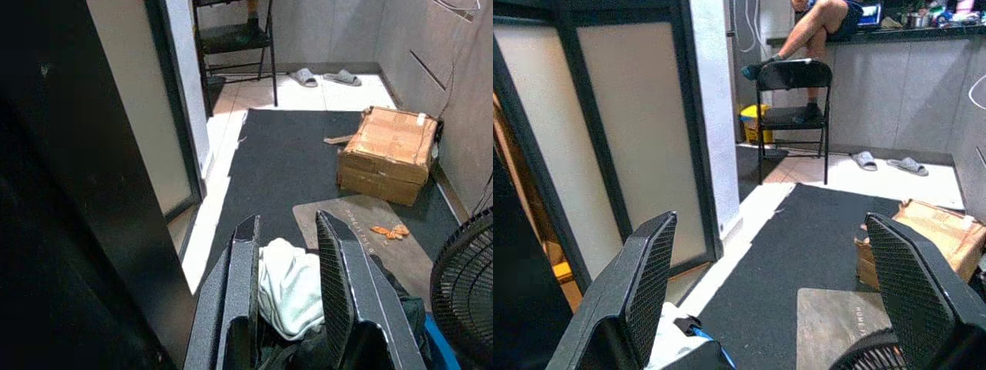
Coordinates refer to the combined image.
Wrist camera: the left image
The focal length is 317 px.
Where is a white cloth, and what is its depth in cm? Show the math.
Location: (289, 286)
Edge pixels: (285, 240), (293, 341)
Size in the image = √((293 − 285)² + (341 − 240)²) = 101 px
Real size ≈ 12.3 cm
Depth = focal length × real size / size in the image = 317 × 12.3 / 101 = 38.6 cm
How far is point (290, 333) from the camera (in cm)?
36.1
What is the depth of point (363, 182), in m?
1.174
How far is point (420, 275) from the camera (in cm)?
94.8
